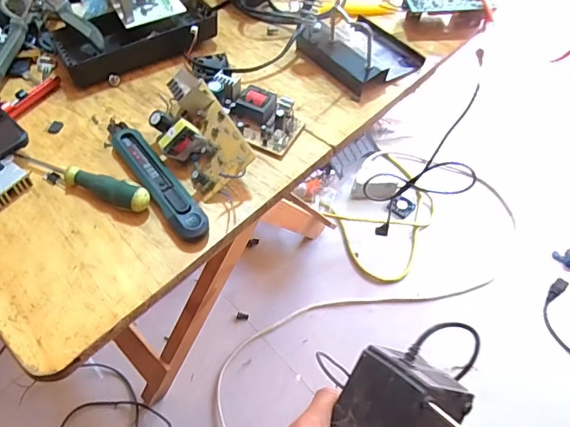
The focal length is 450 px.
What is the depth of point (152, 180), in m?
0.415
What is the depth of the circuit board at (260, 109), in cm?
45.5
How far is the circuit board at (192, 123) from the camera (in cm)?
42.6
